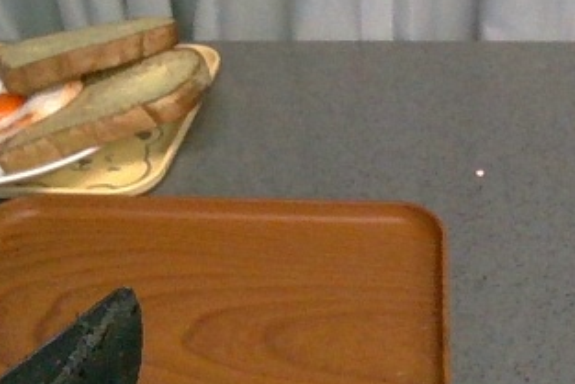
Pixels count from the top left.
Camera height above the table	31.4 cm
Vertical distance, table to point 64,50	7.8 cm
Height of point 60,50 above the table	7.8 cm
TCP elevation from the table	23.9 cm
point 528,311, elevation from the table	0.0 cm
